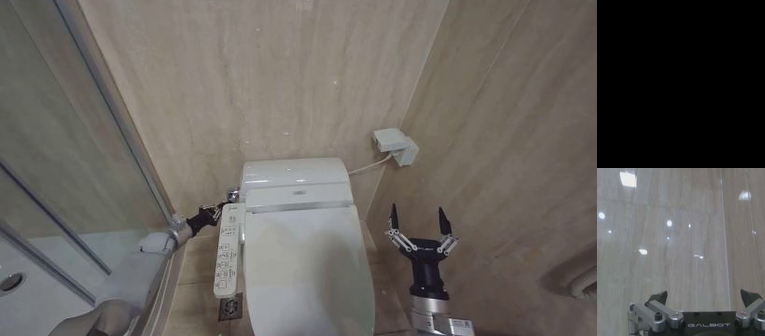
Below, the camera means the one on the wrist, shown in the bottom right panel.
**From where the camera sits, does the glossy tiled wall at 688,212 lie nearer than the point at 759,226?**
nope

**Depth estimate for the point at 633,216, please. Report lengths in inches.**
30.2in

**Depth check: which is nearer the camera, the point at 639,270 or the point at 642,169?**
the point at 639,270

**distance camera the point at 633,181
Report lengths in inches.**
32.4in

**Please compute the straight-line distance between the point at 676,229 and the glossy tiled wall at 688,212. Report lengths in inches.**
4.0in

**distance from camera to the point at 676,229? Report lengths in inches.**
30.4in

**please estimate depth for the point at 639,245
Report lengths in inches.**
28.8in

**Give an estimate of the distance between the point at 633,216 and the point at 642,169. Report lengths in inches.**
8.7in

